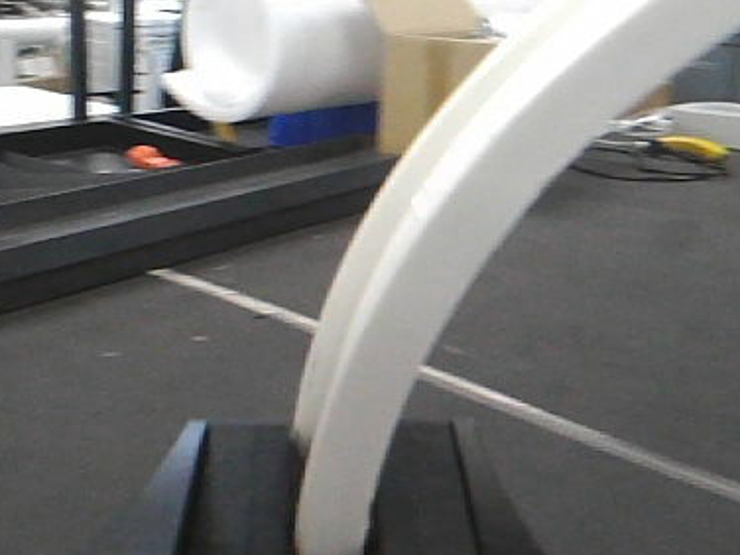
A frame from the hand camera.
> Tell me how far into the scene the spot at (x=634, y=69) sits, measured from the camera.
0.3 ft
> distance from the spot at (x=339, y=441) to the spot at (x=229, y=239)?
3.9 ft
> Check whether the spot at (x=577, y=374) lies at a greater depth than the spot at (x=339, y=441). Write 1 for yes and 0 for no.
1
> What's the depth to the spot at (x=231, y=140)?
6.2 ft
